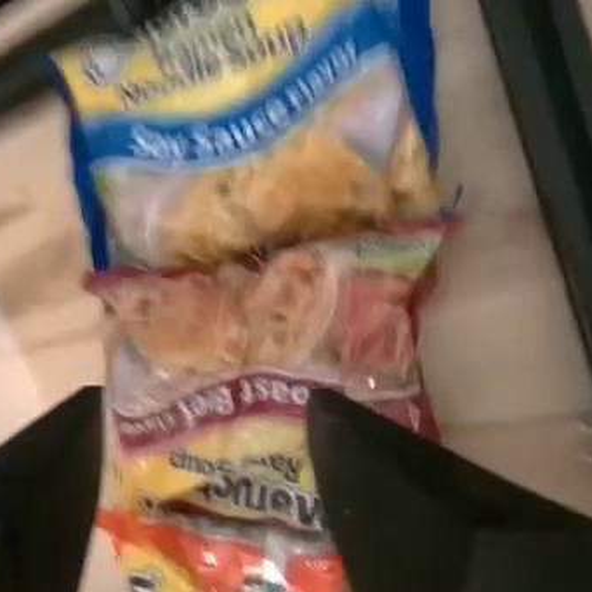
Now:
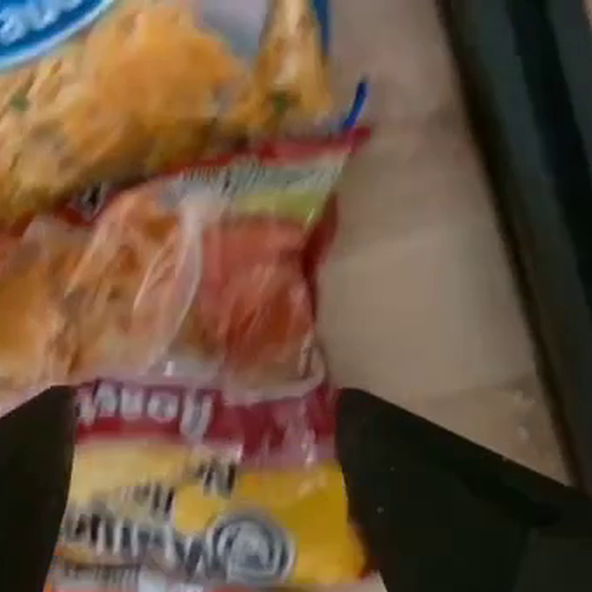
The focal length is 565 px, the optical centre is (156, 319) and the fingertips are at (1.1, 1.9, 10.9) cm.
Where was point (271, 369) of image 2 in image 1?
[381, 378]
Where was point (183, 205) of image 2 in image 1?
[326, 261]
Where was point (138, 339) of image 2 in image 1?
[289, 348]
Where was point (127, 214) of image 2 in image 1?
[288, 264]
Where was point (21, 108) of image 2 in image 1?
[224, 194]
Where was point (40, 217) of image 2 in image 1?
[227, 263]
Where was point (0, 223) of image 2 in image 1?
[204, 264]
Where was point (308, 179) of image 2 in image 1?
[415, 248]
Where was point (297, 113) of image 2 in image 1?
[410, 205]
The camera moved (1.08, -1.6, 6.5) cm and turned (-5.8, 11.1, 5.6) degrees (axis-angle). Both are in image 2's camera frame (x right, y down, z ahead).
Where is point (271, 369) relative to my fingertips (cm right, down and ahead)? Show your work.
Same point in image 1: (381, 378)
Lens distortion: small
With the camera's turn undone = (381, 378) rotated by (5.8, -11.1, -5.6) degrees = (263, 303)
Parallax in y = 303 - 369 = -66 px
Pixels from centre = 303 - 319 = -16 px
Depth = (focal length * move down - pixels from centre * move ahead) / parallax = (565 * (-1.6) - (-16) * 6.5) / (-66) = (-904 - (-104)) / (-66) = -800 / (-66) = 12.1 cm
Right of the camera = (x - centre x) * depth / focal length = (271 - 156) * 12.1 / 565 = 2.5 cm
Down from the camera = (y - centre y) * depth / focal length = (369 - 319) * 12.1 / 565 = 1.1 cm
From the fingertips = (right, down, depth) - fingertips = (2.5, 1.1, 12.1) - (1.1, 1.9, 10.9) = (1.4, -0.8, 1.2) cm
Would closing now pinch that exact spot? maybe
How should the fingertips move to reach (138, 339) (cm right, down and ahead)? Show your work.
Same point in image 1: (289, 348)
Lens distortion: small
With the camera's turn undone = (289, 348) rotated by (5.8, -11.1, -5.6) degrees = (177, 283)
Parallax in y = 283 - 339 = -56 px
Pixels from centre = 283 - 319 = -36 px
Depth = (focal length * move down - pixels from centre * move ahead) / parallax = (565 * (-1.6) - (-36) * 6.5) / (-56) = (-904 - (-234)) / (-56) = -670 / (-56) = 12.0 cm
Right of the camera = (x - centre x) * depth / focal length = (138 - 156) * 12.0 / 565 = -0.4 cm
Down from the camera = (y - centre y) * depth / focal length = (339 - 319) * 12.0 / 565 = 0.4 cm
From the fingertips = (right, down, depth) - fingertips = (-0.4, 0.4, 12.0) - (1.1, 1.9, 10.9) = (-1.5, -1.5, 1.1) cm
Would closing now pinch that exact spot? no
